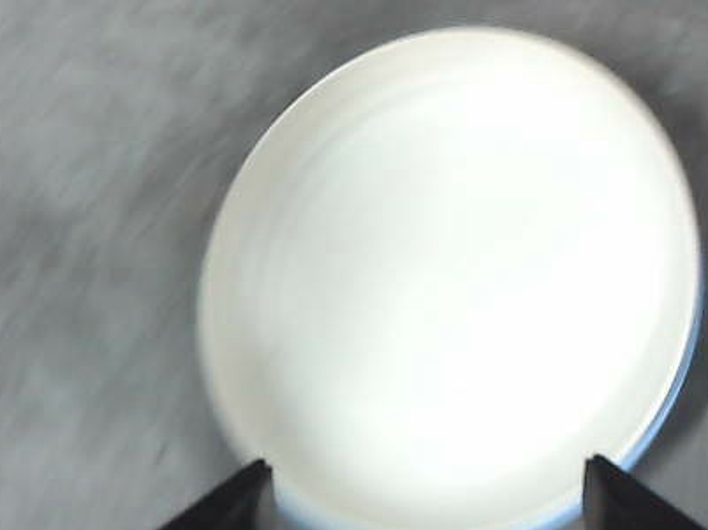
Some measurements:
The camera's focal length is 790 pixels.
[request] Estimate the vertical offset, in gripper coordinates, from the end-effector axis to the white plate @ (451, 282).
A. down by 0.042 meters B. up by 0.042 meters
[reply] A
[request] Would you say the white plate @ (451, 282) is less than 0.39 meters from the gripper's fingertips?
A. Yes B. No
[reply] A
